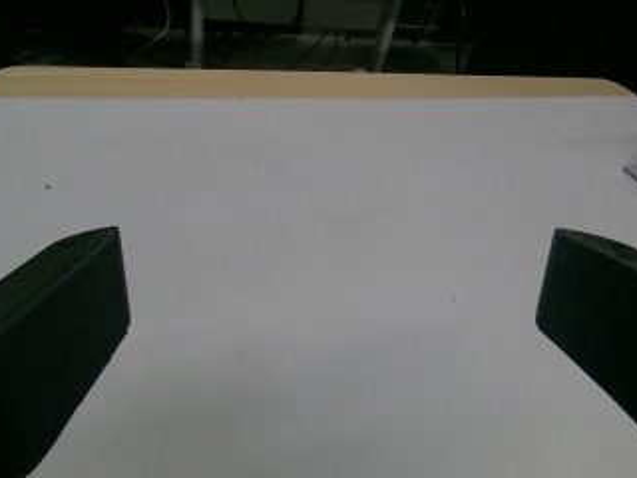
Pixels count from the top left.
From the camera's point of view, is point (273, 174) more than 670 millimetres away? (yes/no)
no

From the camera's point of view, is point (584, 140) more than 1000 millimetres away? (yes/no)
no

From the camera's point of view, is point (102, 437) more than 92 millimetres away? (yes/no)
yes

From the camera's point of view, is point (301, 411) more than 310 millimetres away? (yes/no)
no

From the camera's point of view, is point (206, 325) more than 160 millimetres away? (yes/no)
yes

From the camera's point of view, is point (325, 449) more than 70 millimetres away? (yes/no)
yes

